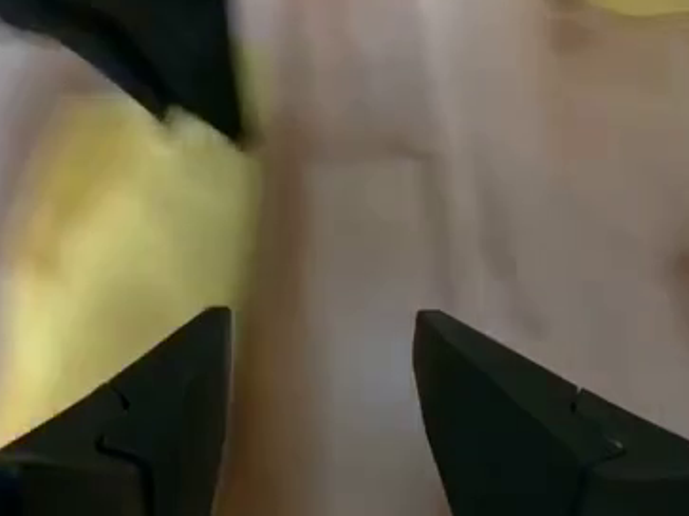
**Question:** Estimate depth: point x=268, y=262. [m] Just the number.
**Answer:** 0.185

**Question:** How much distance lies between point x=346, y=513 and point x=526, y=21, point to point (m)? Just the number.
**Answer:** 0.174

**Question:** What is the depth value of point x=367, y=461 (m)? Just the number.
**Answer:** 0.158

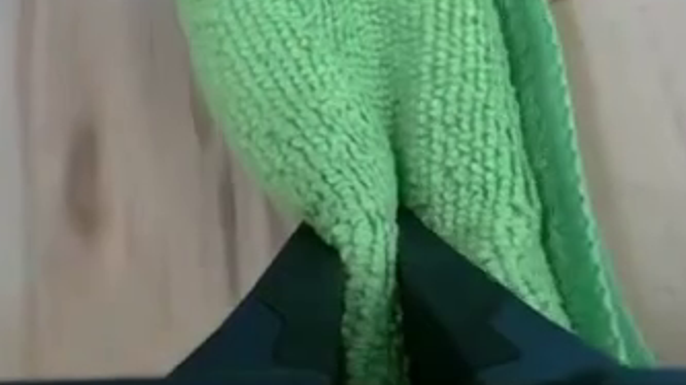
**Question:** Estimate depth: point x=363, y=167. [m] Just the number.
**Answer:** 0.100

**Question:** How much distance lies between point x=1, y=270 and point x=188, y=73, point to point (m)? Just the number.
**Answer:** 0.091

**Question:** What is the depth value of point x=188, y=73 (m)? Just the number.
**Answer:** 0.157

